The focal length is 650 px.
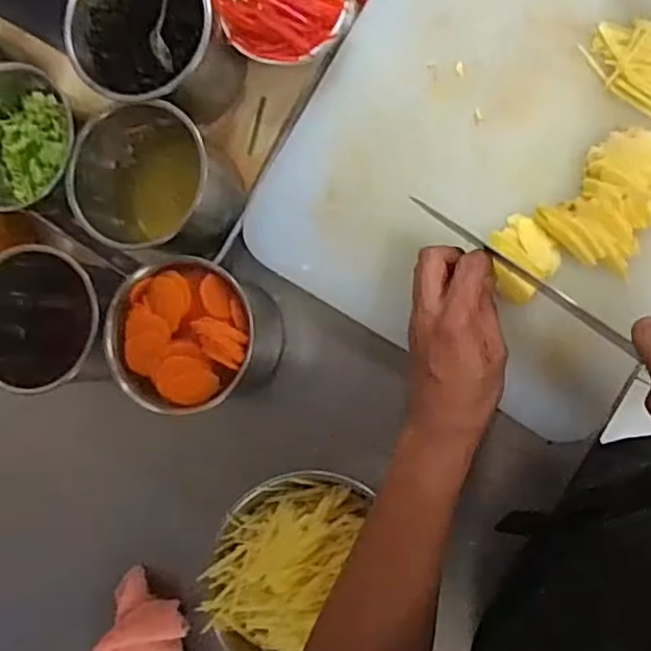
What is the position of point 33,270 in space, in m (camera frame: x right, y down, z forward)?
(-0.255, -0.050, 0.642)

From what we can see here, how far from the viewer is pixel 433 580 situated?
16.97 inches

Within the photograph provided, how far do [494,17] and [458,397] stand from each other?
314 millimetres

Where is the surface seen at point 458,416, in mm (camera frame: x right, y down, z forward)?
(96, 63, 447)

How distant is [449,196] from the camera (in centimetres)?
52.3

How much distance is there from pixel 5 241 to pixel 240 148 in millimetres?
218

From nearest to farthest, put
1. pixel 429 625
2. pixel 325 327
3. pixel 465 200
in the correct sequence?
pixel 429 625 < pixel 465 200 < pixel 325 327

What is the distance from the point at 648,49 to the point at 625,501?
1.110 ft

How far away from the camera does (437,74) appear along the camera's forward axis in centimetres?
53.3

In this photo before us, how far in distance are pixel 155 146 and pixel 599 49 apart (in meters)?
0.383

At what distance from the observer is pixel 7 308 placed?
623 mm

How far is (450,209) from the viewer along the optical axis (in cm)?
52.1

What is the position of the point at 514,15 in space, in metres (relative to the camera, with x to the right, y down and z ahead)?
(0.155, -0.253, 0.509)

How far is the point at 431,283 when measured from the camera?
0.463m

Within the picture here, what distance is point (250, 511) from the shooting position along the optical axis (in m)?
0.535

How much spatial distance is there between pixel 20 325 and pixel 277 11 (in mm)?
357

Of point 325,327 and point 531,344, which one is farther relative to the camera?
point 325,327

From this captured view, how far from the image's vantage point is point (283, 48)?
0.538m

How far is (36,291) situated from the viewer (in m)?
0.649

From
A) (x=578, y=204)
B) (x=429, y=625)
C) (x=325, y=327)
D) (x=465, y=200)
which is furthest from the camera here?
(x=325, y=327)

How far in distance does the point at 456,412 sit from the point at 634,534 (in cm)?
14.7

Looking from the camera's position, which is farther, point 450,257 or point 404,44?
point 404,44

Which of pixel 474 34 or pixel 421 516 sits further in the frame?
pixel 474 34
